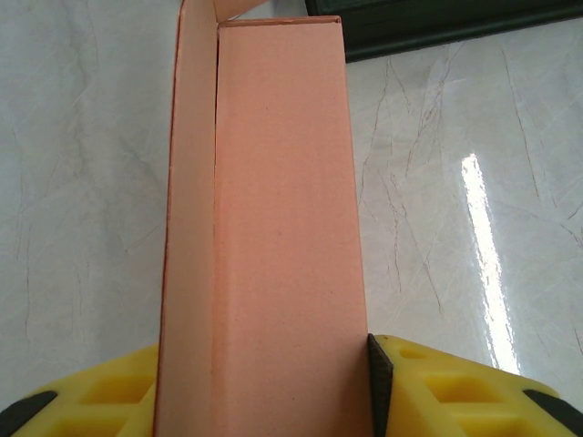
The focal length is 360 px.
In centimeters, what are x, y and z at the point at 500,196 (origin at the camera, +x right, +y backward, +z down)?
(11.8, -19.5, -1.3)

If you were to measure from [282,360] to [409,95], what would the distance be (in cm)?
18.7

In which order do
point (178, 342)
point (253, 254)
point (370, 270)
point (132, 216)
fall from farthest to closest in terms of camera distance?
point (132, 216)
point (370, 270)
point (253, 254)
point (178, 342)

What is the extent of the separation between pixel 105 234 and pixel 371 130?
0.554 ft

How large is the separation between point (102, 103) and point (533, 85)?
27.1cm

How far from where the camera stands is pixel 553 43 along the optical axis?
218 mm

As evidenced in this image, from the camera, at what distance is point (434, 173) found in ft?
0.663

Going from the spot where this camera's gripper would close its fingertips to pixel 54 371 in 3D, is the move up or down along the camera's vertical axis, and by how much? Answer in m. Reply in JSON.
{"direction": "down", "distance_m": 0.047}

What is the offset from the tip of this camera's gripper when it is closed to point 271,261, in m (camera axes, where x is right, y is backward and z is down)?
(-0.005, 0.000, -0.024)

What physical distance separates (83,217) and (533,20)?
30.0 centimetres

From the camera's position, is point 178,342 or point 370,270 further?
point 370,270

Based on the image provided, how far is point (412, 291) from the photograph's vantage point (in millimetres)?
185

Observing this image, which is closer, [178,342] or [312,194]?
[178,342]

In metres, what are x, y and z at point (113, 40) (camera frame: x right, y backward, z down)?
(-0.122, -0.250, -0.127)

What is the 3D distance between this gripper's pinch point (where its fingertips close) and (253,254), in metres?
0.028

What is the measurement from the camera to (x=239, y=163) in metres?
0.100

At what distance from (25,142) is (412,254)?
252 millimetres

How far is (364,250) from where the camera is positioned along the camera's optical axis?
193mm

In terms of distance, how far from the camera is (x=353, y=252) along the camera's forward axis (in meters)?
0.093

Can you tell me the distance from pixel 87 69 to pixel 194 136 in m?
0.217

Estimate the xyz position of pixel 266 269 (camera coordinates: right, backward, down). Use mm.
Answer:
(-5, -93, 13)

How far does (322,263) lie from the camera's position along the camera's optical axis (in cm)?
9.3

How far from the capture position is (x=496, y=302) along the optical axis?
0.591ft

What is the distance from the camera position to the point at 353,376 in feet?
0.280

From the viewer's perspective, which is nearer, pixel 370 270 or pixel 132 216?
pixel 370 270

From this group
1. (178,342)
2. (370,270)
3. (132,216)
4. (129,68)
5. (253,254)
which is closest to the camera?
(178,342)

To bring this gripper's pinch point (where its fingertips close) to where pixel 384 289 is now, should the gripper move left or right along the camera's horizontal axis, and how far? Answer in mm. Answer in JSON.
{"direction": "right", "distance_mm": 51}
